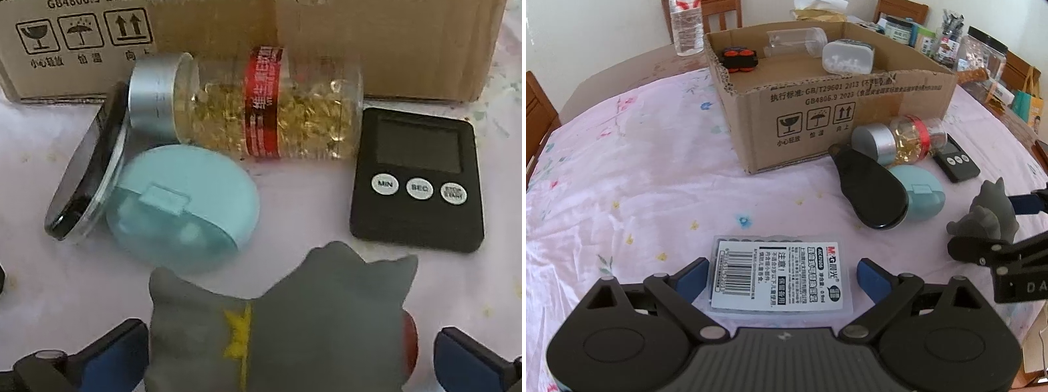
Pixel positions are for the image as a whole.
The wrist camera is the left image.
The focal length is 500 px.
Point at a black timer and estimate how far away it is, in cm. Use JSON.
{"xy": [416, 176], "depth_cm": 19.4}
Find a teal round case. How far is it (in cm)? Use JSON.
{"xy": [182, 211], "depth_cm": 16.8}
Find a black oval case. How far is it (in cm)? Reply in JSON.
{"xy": [88, 170], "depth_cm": 16.8}
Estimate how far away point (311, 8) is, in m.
0.189
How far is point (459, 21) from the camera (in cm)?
18.7
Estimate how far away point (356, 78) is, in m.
0.186
